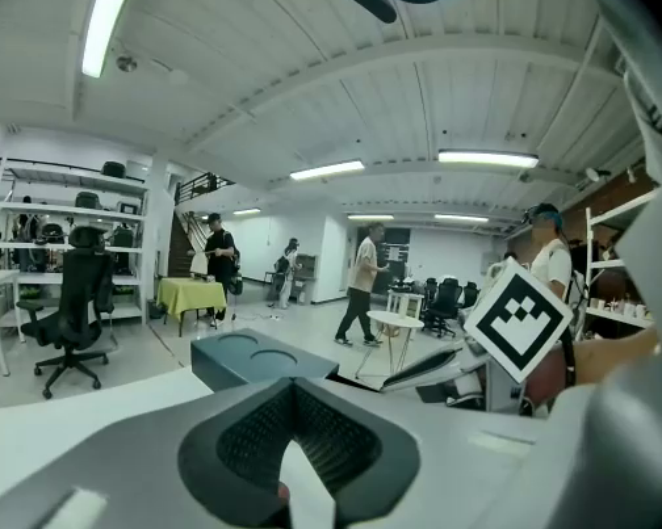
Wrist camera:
How far from the camera would you say the spot at pixel (317, 320) is? Roughly is fine. 3.7 metres
Can you tell me which is farther away, the spot at pixel (179, 307) or the spot at pixel (385, 175)? the spot at pixel (385, 175)
distance from camera to the spot at pixel (411, 171)? Roughly is fine. 3.1 metres
Which is at less depth: the spot at pixel (260, 320) or the spot at pixel (355, 229)? the spot at pixel (260, 320)
How far apart are the spot at pixel (260, 320) and the spot at pixel (317, 320) in real space, point to point? Roughly is fine. 1.1 metres
